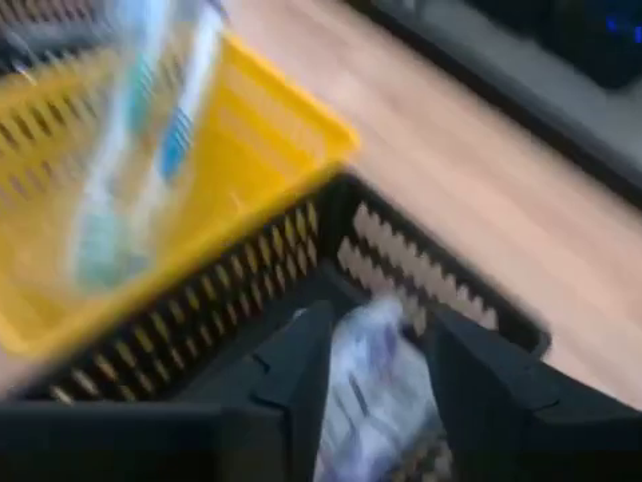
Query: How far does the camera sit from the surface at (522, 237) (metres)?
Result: Depth: 0.263 m.
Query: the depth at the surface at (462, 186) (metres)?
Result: The surface at (462, 186) sits about 0.281 m away.
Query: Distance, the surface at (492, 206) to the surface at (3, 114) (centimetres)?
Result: It's about 26.0 cm.
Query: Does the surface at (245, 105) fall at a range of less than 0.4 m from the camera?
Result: Yes.
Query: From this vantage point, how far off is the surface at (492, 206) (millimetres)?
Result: It's 274 mm away.
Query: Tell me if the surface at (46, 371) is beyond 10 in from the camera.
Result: No.
